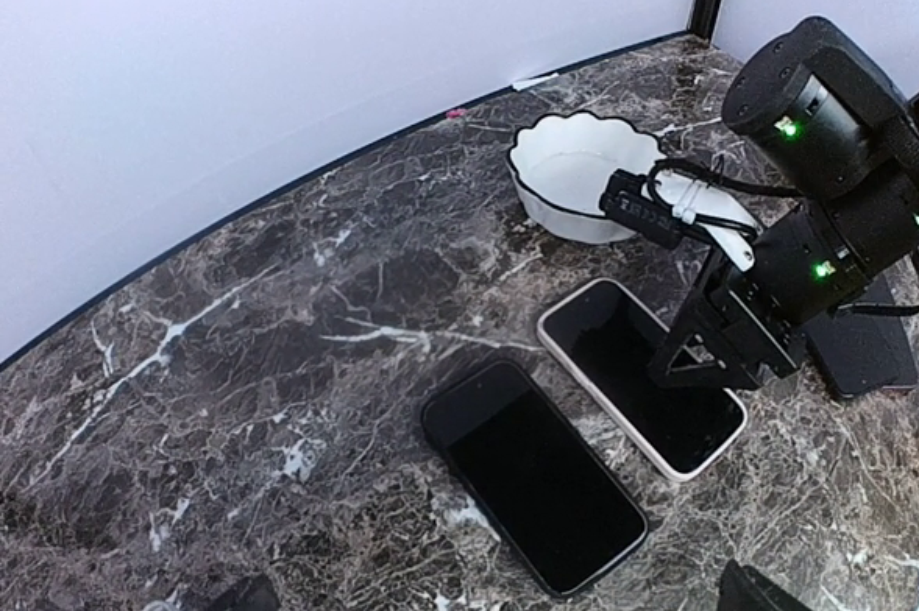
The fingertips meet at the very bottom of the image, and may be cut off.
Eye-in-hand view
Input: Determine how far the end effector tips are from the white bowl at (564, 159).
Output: about 432 mm
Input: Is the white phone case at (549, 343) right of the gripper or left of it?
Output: right
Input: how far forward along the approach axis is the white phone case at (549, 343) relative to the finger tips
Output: about 265 mm
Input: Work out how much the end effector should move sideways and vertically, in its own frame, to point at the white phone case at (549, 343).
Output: right: 39 mm and down: 71 mm
